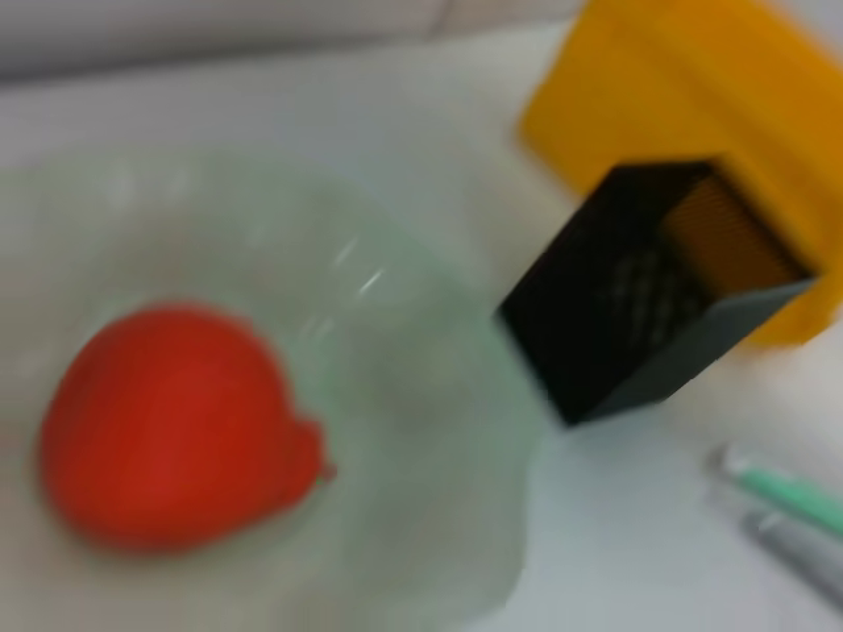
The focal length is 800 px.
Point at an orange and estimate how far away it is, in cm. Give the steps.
Pixel: (171, 428)
Opposite edges: (116, 321), (219, 538)
Apparent size = √((219 - 116)² + (538 - 321)²) = 240 px
Physical size ≈ 7.8 cm
Depth = focal length × physical size / apparent size = 800 × 7.8 / 240 = 26.0 cm
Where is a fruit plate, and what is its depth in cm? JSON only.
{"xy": [448, 396], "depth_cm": 34.8}
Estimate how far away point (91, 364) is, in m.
0.253
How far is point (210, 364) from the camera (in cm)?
25.1
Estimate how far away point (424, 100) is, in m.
0.493
